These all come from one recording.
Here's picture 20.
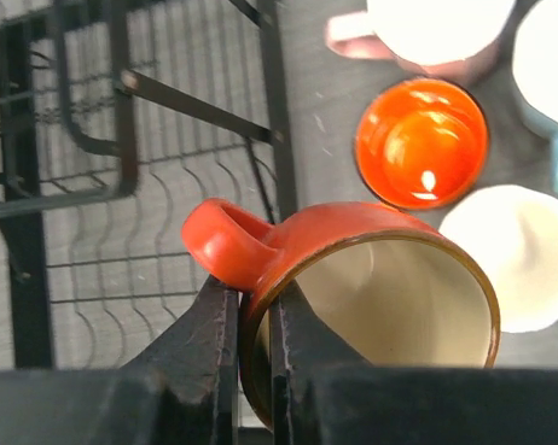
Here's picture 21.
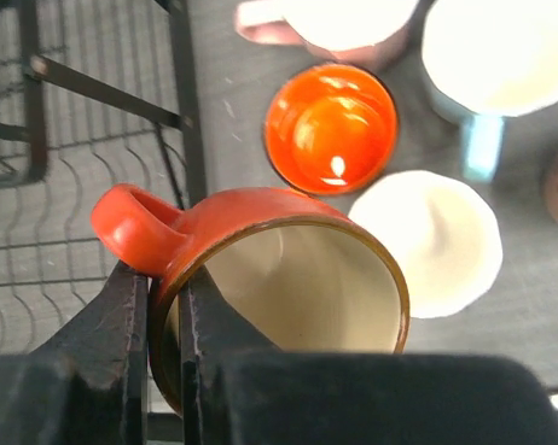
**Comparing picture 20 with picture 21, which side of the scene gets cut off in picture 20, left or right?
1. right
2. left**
1

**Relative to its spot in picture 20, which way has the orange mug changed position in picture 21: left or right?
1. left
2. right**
1

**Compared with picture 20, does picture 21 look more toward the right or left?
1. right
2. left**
1

